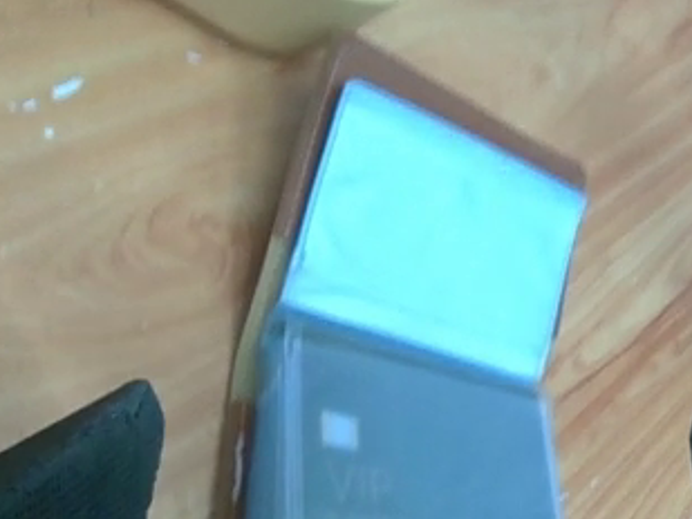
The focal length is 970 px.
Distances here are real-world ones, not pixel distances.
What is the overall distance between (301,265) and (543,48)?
0.17 metres

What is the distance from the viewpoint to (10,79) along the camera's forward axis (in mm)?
232

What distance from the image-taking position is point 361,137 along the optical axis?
25.3 cm

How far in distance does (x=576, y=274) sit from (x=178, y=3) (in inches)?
6.48

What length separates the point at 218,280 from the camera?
25.0 centimetres

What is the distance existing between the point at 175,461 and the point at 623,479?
0.17m

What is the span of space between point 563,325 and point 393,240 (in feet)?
0.31

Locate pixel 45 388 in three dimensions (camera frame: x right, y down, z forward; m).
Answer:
(-0.065, 0.028, 0.217)

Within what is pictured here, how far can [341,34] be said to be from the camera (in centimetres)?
25.8

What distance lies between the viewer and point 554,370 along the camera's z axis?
31.7 centimetres

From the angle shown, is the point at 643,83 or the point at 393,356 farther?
the point at 643,83

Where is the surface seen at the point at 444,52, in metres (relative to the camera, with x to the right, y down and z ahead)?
(0.034, -0.070, 0.328)

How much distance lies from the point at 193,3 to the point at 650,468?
8.59 inches

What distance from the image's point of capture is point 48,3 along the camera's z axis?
0.24 m

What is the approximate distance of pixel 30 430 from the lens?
0.696 ft

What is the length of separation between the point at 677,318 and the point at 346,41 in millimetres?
189

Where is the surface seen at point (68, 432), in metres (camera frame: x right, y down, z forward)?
(-0.034, 0.022, 0.122)

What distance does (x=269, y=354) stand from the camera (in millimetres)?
242

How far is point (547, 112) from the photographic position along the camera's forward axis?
353mm
